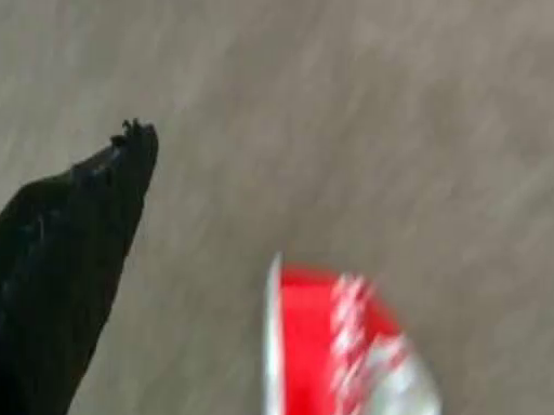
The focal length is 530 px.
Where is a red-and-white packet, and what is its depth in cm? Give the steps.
Position in the image: (353, 406)
Edges: (265, 371), (430, 377)
Span in pixels = √((430 − 265)² + (377 − 371)²) = 165 px
Real span ≈ 9.6 cm
Distance from the camera = focal length × real span ÷ span in pixels = 530 × 9.6 ÷ 165 = 30.8 cm
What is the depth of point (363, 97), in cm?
36.5
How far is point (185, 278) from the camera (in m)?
0.315
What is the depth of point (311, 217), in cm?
33.5
